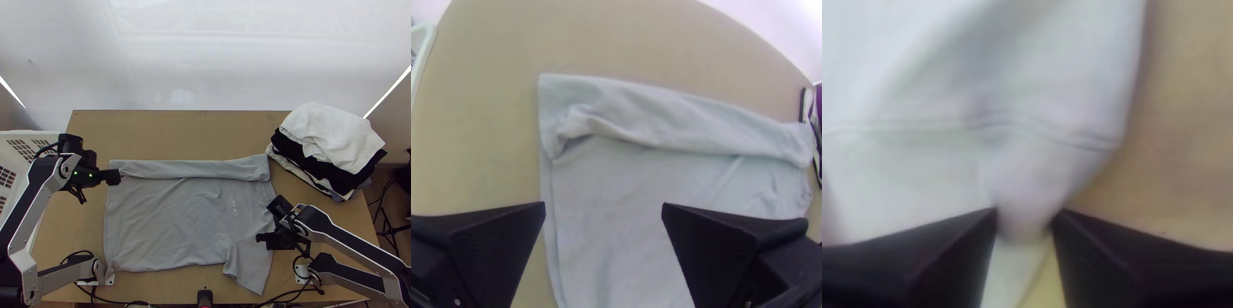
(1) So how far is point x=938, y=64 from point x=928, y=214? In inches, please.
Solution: 2.5
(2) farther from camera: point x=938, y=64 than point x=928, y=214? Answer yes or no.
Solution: No.
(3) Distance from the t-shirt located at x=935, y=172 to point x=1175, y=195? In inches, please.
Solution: 3.6
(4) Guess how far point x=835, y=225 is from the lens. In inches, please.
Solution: 5.7
